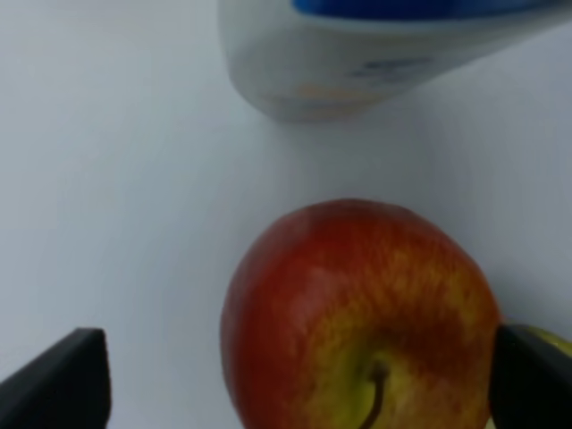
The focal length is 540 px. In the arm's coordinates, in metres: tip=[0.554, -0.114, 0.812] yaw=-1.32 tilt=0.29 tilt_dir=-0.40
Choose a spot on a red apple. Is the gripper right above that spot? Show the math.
Red apple: pixel (357, 314)
Going straight down, the gripper lands at: (301, 345)
Offset right in the picture ≈ 0.013 m
Offset up in the picture ≈ 0.007 m
Picture right, in the arm's axes = (cos(yaw), sin(yaw)) = (cos(-1.32), sin(-1.32)) = (0.248, -0.969)
Picture up, in the arm's axes = (-sin(yaw), cos(yaw)) = (0.969, 0.248)
Move = offset right · picture right + offset up · picture up = 0.013 · (0.248, -0.969) + 0.007 · (0.969, 0.248) = (0.010, -0.011) m
New position = tip + move = (0.554, -0.114) + (0.010, -0.011) = (0.564, -0.125) m
Length of the move = √(0.010² + (-0.011)²) = 0.015 m
Lined up (within 0.02 m)? 0.015 < 0.02, so yes
